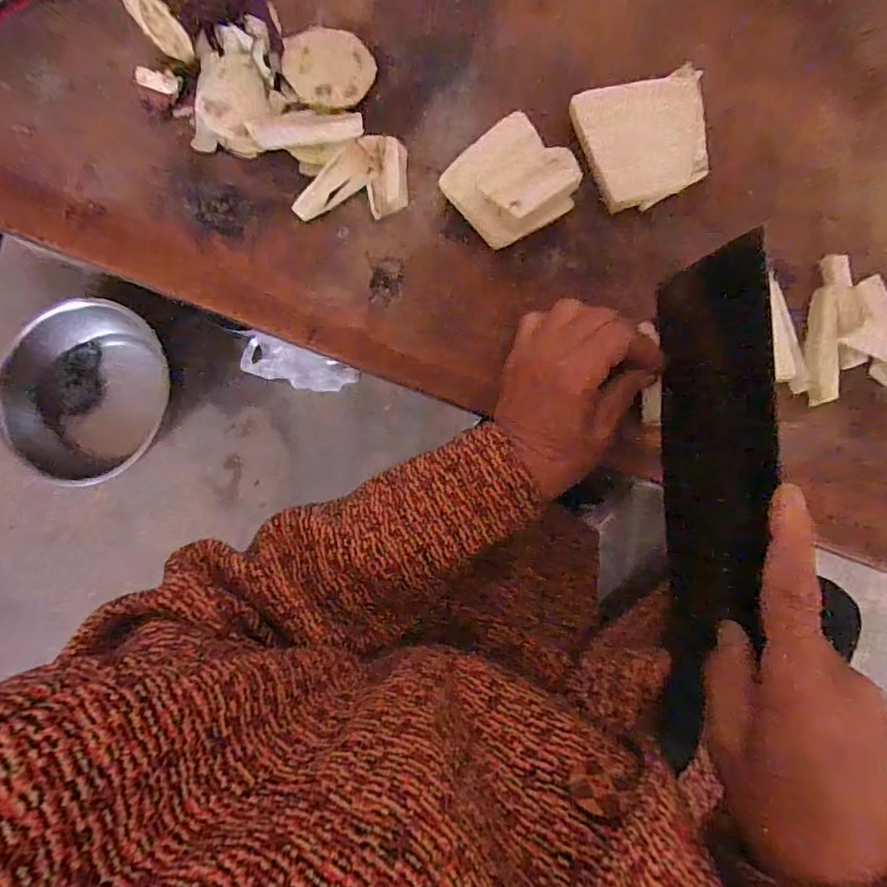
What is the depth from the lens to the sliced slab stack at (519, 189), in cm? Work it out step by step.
Opposite edges: (475, 231), (569, 149)
Real span parallel to the image plane ≈ 8.0 cm
Span in pixels = √((569 − 475)² + (231 − 149)²) = 125 px
Focal length ≈ 530 px
Depth = focal length × real span ÷ span in pixels = 530 × 8.0 ÷ 125 = 33.9 cm
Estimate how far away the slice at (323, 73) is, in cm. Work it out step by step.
Opposite edges: (280, 68), (377, 68)
Real span parallel to the image plane ≈ 6.6 cm
Span in pixels = 377 − 280 = 97 px
Depth = focal length × real span ÷ span in pixels = 530 × 6.6 ÷ 97 = 36.1 cm
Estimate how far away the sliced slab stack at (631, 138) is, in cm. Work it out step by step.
Opposite edges: (578, 141), (704, 108)
Real span parallel to the image plane ≈ 8.3 cm
Span in pixels = √((704 − 578)² + (141 − 108)²) = 130 px
Depth = focal length × real span ÷ span in pixels = 530 × 8.3 ÷ 130 = 33.8 cm
